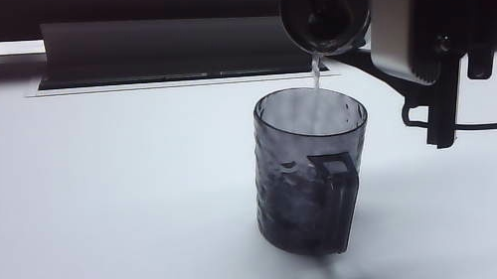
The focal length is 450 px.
Q: Along its longest axis, how long is the cup? Answer in a sentence.
A: I make the cup about 11.8 centimetres.
Q: how far away is the cup from the camera in this shot
Answer in a sentence.
A: I'd say 30.2 centimetres.
